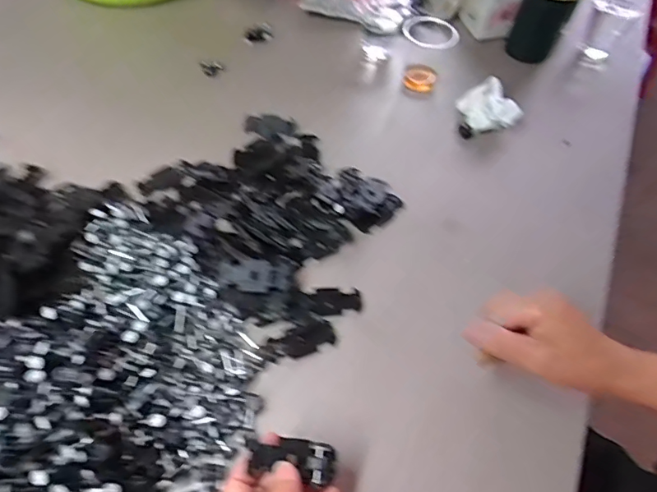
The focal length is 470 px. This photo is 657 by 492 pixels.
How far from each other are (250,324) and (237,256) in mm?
68

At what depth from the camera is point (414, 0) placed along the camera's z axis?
2.484ft

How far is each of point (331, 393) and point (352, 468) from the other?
6.2 cm

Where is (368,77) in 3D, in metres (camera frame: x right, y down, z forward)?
(0.059, -0.247, 0.684)

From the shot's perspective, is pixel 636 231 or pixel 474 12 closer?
pixel 474 12

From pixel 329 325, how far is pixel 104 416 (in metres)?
0.198

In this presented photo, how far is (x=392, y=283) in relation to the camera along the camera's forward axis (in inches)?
18.42

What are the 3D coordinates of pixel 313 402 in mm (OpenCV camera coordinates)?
(-13, 133, 397)

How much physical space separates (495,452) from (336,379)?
0.467 feet

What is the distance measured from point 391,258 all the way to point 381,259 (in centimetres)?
1.2

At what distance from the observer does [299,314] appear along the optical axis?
17.25 inches

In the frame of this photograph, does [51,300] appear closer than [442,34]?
Yes

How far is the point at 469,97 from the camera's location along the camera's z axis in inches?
24.45

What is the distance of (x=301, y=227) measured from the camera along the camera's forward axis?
0.492 metres

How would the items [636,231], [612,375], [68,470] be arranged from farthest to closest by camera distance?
[636,231] > [612,375] > [68,470]

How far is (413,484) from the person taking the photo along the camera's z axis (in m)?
0.368

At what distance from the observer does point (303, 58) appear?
69.1 centimetres

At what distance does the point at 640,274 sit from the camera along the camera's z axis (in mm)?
1471

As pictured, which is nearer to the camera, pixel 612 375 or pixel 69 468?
pixel 69 468

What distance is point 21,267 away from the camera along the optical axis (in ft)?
1.321

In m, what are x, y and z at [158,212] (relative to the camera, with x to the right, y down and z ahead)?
(-0.181, -0.036, 0.495)

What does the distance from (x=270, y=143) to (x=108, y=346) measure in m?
0.302

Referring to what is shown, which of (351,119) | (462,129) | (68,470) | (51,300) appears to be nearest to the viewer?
(68,470)
